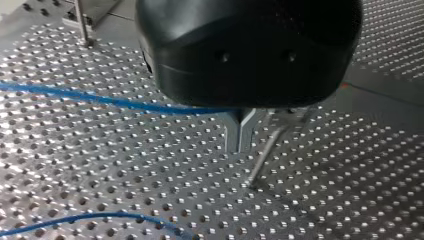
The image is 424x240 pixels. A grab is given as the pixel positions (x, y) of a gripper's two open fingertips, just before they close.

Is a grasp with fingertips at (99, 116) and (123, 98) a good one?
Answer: Yes

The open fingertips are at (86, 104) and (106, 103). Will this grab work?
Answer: No

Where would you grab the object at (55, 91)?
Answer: [[82, 111], [91, 93]]

